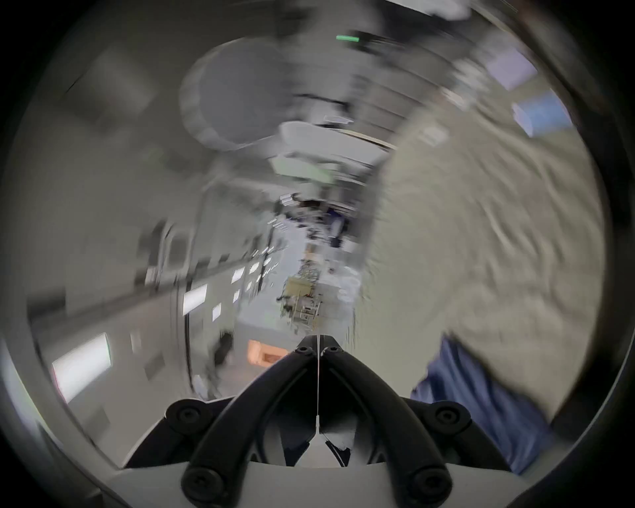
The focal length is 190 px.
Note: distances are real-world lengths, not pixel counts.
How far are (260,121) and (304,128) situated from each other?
1644 mm

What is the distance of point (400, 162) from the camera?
783 millimetres

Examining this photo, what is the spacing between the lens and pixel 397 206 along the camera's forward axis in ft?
2.580

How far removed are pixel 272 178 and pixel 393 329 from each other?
6245 mm

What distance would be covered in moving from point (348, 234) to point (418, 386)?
3.198 meters

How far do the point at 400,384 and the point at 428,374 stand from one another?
0.518ft

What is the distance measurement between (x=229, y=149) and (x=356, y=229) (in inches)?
100.57

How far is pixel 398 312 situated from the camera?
63.7 centimetres

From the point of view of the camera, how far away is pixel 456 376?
290 millimetres

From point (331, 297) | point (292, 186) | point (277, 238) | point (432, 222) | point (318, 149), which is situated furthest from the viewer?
point (277, 238)

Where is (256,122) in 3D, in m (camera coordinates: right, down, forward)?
(-0.460, -0.986, 1.135)

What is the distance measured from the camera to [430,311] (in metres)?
0.460

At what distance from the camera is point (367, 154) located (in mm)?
3089

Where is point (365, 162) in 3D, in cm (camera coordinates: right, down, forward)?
(91.2, -174.5, 322.8)

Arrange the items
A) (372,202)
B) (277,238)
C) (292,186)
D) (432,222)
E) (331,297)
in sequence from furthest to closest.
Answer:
(277,238) → (292,186) → (331,297) → (372,202) → (432,222)

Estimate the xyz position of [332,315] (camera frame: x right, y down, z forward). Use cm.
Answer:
(34.8, 142.8, 429.5)

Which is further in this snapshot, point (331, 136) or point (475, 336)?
point (331, 136)

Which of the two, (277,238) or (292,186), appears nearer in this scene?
(292,186)

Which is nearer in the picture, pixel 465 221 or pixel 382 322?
pixel 465 221

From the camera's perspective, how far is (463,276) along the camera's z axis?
358mm

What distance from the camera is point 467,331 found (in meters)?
0.308

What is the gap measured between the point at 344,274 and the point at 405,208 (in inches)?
121.18

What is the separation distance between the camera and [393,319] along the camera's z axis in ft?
2.196
